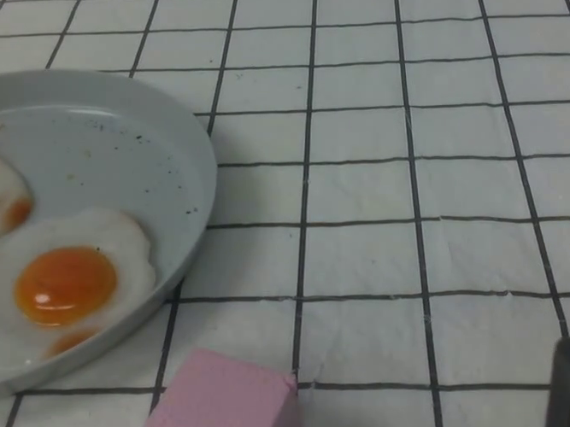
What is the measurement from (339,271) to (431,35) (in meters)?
0.178

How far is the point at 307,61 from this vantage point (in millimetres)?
412

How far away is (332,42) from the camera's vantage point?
42.3cm

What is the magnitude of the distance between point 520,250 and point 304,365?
3.89 inches

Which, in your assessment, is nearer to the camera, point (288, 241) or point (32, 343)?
point (32, 343)

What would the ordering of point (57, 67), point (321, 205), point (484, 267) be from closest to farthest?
point (484, 267)
point (321, 205)
point (57, 67)

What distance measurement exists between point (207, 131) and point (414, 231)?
0.119m

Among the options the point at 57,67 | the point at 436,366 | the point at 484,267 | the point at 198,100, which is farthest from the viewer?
the point at 57,67

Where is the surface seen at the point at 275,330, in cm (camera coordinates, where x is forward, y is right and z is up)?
(28.4, -0.3, -4.3)

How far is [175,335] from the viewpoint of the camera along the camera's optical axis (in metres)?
0.287

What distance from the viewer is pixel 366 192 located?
33.4 cm

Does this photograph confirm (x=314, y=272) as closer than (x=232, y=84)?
Yes

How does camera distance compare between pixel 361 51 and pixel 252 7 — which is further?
pixel 252 7

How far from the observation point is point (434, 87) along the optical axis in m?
0.386

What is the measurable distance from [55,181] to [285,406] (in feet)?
0.587

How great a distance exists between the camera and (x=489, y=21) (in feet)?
1.394

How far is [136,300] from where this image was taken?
0.296m

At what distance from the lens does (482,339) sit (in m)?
0.274

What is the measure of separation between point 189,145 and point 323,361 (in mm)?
130

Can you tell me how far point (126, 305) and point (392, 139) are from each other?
0.145 meters

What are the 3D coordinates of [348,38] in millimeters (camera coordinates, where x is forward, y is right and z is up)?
(424, 35, 97)

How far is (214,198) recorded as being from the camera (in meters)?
0.315

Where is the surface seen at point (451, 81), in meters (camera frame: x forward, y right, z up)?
(0.389, 0.084, 0.067)
